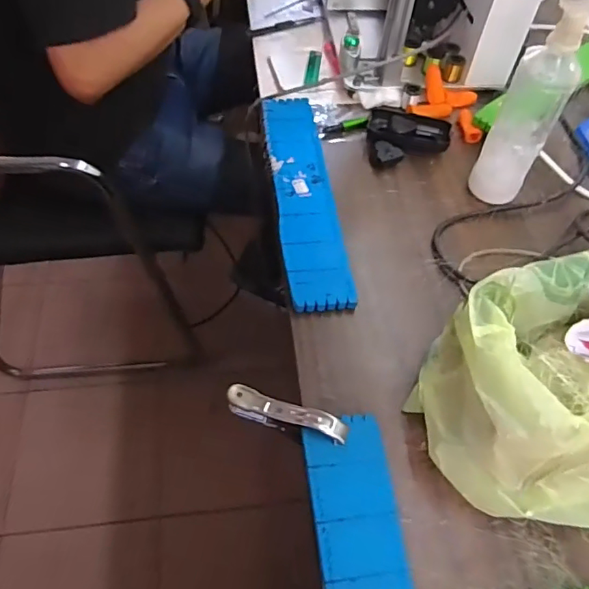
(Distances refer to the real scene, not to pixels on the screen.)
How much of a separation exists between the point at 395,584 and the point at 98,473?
878 mm

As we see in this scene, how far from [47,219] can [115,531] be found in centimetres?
63.7

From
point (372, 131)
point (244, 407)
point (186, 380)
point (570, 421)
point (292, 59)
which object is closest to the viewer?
point (570, 421)

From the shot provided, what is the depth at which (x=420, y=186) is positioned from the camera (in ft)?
2.206

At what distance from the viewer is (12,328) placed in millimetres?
1253

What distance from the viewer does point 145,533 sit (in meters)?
1.088

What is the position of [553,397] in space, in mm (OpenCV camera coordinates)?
(189, 75, 385)

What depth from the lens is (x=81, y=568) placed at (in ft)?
3.401

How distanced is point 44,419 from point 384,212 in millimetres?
900

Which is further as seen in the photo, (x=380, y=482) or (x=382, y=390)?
(x=382, y=390)

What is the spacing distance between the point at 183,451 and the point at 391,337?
2.608ft

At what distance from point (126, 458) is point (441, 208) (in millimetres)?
858

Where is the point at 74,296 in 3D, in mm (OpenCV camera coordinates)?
(-529, 4, 1269)

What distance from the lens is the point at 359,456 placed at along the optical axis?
45.8 cm

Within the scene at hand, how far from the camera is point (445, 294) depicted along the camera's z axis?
22.62 inches

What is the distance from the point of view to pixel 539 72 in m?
0.538

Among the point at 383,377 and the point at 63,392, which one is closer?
the point at 383,377

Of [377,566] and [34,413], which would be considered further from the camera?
[34,413]

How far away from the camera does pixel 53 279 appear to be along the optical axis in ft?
4.116

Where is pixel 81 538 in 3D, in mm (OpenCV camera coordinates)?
(-425, 487, 1054)

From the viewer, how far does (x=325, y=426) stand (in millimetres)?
468

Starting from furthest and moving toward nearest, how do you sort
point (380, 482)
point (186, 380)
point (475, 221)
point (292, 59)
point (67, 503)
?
point (186, 380) > point (67, 503) > point (292, 59) > point (475, 221) > point (380, 482)

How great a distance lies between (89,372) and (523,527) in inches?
40.68
